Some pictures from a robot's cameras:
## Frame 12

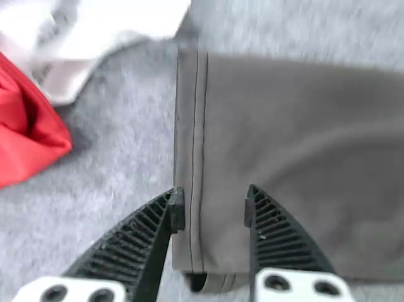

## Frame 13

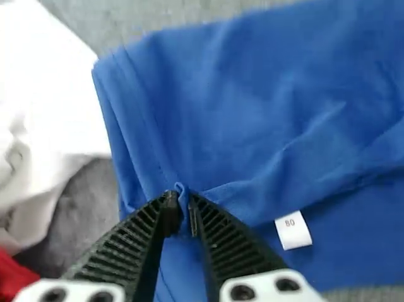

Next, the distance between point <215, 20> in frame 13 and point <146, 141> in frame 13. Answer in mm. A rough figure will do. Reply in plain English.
The vector from point <215, 20> in frame 13 to point <146, 141> in frame 13 has a length of 92 millimetres.
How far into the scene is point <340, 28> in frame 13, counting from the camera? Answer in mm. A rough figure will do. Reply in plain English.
Point <340, 28> in frame 13 sits 157 millimetres from the camera.
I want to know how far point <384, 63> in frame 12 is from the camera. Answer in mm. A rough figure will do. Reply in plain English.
Seen from the camera, point <384, 63> in frame 12 lies at a depth of 199 millimetres.
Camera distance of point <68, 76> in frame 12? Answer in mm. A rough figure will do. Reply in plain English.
The range from the camera to point <68, 76> in frame 12 is 186 millimetres.
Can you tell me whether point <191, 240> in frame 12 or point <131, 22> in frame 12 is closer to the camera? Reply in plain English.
Between point <191, 240> in frame 12 and point <131, 22> in frame 12, the one closer to the camera is point <131, 22> in frame 12.
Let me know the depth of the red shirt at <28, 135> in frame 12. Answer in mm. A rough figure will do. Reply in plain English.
The camera's distance to the red shirt at <28, 135> in frame 12 comes out to 155 millimetres.
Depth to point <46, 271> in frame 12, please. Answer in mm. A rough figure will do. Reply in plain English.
Point <46, 271> in frame 12 is at a depth of 198 millimetres.
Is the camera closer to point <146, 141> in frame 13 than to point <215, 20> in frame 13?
Yes
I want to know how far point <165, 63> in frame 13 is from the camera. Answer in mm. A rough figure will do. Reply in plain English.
The range from the camera to point <165, 63> in frame 13 is 156 millimetres.
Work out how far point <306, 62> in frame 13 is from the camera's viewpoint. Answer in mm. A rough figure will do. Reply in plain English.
Judging by eye, point <306, 62> in frame 13 is 158 millimetres from the camera.
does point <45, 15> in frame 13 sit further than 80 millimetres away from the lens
Yes
